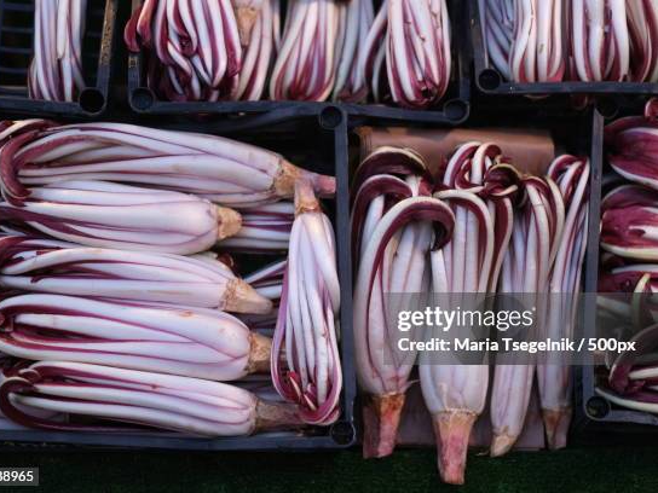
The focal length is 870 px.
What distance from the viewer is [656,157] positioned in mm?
2181

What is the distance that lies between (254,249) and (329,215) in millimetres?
222

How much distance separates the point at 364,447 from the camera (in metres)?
2.20

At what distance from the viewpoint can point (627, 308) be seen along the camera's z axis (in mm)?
2167

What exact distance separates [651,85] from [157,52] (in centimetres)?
124

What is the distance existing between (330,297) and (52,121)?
841 mm

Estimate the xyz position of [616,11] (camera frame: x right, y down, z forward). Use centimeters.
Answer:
(72, -59, 219)

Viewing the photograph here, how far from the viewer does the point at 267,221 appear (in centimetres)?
220

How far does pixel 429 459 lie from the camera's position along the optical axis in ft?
7.36

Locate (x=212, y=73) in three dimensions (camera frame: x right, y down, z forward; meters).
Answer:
(-0.29, -0.43, 2.16)

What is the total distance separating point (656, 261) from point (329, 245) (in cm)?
81

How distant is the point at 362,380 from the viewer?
215 cm

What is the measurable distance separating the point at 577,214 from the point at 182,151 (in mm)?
995

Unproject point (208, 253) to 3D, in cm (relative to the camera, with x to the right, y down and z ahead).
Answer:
(-30, 2, 216)

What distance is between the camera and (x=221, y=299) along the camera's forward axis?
6.78 feet

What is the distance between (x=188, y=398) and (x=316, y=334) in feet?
1.08

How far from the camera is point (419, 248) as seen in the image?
7.01 ft

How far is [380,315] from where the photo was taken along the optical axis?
2.12 m
